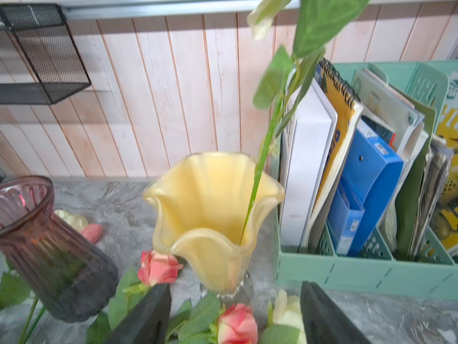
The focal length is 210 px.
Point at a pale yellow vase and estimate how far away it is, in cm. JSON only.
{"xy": [200, 195], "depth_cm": 27.8}
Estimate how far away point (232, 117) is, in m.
0.52
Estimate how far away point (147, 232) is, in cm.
48.3
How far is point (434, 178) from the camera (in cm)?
26.4
